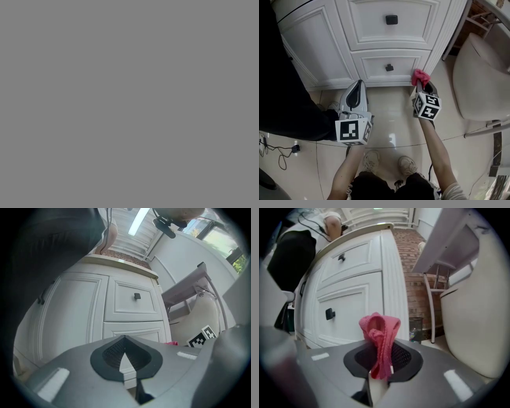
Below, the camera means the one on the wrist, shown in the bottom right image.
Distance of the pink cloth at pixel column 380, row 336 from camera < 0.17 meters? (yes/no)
yes
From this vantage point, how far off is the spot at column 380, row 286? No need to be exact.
0.13 meters
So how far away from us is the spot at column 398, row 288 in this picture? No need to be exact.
0.13 meters
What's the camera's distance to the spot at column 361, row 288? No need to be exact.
0.14 meters
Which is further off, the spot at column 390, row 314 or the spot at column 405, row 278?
the spot at column 405, row 278
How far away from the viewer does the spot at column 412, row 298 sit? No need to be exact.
0.60 meters
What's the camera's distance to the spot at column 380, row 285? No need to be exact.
0.13 meters
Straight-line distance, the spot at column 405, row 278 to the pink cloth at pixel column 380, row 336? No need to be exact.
0.71 meters
